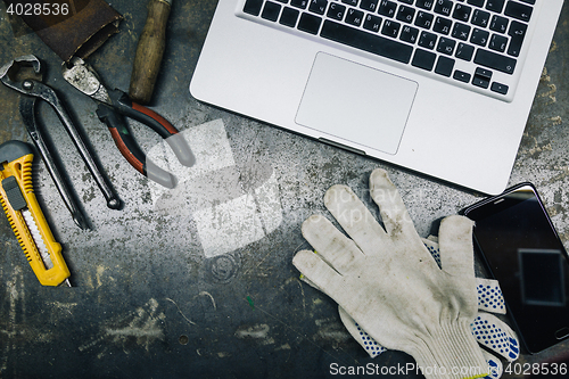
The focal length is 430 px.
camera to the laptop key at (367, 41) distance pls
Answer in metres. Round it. 0.42 metres.
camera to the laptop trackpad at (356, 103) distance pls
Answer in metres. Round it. 0.43 metres.
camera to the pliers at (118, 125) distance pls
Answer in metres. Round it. 0.45 metres.
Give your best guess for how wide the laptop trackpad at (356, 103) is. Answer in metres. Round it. 0.11 metres.
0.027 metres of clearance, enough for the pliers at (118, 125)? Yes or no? No.
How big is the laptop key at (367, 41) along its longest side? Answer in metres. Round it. 0.09 metres.
